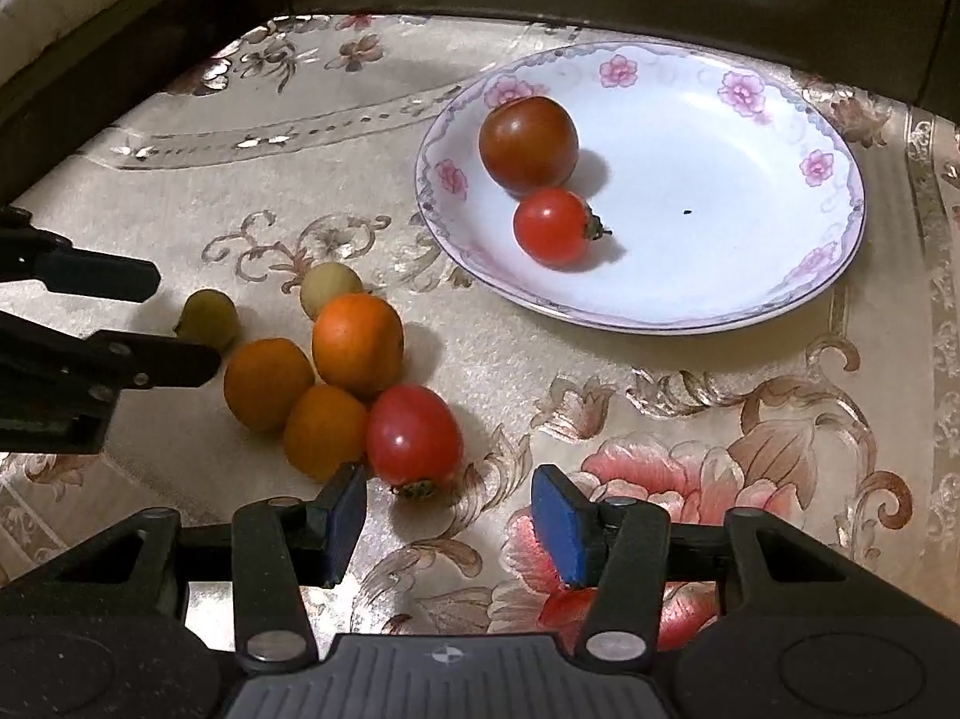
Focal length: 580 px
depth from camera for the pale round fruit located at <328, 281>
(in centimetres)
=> 21 centimetres
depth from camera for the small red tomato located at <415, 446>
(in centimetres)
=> 16 centimetres
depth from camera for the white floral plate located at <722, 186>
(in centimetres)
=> 22 centimetres
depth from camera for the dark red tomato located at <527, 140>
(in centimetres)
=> 21 centimetres
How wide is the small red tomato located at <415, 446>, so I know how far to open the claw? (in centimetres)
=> 3 centimetres
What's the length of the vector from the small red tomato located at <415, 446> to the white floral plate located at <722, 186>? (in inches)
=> 7 inches
